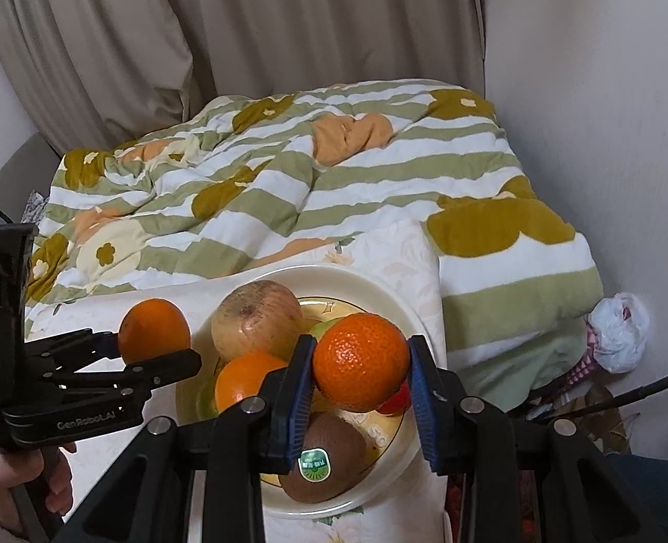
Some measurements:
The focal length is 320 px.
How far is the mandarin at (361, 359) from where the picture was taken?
Approximately 0.097 metres
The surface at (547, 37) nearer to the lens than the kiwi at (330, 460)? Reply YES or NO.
NO
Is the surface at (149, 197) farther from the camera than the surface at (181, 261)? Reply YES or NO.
YES
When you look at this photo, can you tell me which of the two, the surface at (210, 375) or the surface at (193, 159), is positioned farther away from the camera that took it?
The surface at (193, 159)
